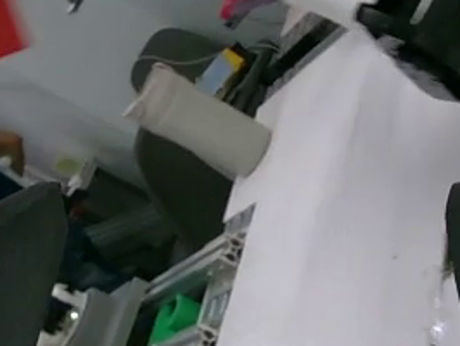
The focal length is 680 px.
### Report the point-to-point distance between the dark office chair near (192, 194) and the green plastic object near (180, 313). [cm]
115.3

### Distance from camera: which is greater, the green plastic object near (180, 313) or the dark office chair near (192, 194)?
dark office chair

